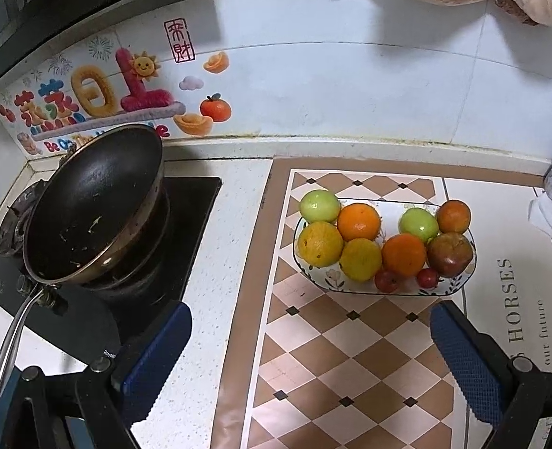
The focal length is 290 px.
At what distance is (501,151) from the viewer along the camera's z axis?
17.21 inches

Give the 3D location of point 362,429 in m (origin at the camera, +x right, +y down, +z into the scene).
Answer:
(0.098, 0.254, 0.284)

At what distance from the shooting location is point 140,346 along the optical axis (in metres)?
0.08

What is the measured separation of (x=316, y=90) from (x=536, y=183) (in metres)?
0.50

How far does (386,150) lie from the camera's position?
500 mm

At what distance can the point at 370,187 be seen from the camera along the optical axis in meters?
0.49

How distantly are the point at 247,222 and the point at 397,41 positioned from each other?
373mm

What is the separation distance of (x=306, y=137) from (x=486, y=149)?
36.1 cm

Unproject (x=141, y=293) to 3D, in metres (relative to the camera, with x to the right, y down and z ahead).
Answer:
(-0.223, 0.113, 0.436)

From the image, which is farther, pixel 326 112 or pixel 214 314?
pixel 326 112

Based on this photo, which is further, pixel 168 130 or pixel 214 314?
pixel 168 130

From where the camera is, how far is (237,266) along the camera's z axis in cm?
44.4

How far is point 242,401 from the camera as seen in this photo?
1.080ft

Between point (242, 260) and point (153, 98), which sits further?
point (153, 98)

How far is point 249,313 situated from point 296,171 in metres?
0.27

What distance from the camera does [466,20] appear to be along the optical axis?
26.9 cm

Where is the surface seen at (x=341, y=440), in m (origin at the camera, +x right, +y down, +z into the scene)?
(0.071, 0.266, 0.281)

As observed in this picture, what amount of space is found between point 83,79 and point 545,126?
939 millimetres

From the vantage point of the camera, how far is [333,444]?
279mm

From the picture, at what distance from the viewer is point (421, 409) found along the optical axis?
28.1cm
